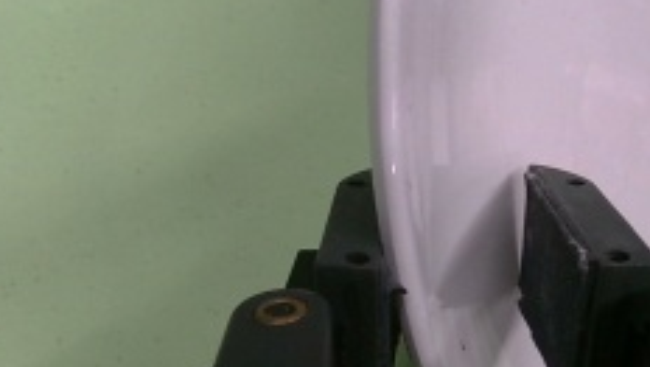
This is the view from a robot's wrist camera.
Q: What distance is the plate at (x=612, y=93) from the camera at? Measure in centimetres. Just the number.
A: 13.4
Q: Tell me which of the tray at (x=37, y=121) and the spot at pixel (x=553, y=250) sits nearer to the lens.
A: spot at pixel (x=553, y=250)
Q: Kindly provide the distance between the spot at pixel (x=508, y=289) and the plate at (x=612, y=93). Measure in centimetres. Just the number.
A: 5.9
